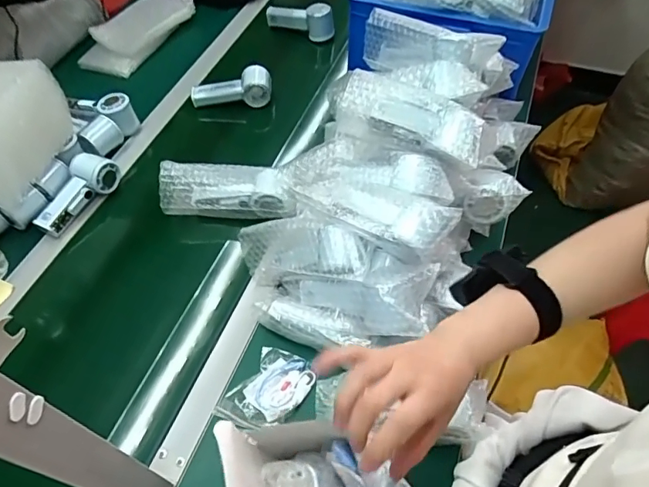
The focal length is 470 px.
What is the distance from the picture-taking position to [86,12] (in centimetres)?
105.5

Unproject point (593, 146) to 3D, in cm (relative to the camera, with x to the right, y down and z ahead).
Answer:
(96.4, -34.3, 171.5)

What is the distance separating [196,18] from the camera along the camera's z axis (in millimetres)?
1110

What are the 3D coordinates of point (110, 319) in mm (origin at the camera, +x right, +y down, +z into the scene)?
(-477, 170, 1023)

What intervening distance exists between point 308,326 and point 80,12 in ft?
3.01

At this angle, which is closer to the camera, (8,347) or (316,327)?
(8,347)

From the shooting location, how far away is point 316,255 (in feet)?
1.95

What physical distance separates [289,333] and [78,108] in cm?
61.4

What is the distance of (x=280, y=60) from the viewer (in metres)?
1.12

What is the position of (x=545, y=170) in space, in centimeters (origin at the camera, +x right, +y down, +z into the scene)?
(80.5, -26.0, 174.0)

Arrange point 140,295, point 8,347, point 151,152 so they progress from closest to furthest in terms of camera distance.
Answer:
point 8,347
point 151,152
point 140,295

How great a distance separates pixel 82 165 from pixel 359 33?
546 mm

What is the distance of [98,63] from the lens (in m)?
0.99

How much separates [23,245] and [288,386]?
492mm

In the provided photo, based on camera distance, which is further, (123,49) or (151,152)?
(123,49)

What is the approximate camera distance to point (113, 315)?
3.360 feet

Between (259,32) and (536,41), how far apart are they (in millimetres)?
604

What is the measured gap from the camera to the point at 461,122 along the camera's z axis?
1.916 feet

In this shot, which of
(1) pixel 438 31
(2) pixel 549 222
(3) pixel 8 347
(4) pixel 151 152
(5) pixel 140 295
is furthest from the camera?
(2) pixel 549 222

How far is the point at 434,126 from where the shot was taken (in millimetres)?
587

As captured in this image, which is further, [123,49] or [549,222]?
[549,222]

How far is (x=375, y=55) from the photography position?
78.8 cm

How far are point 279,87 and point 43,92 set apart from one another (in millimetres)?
571
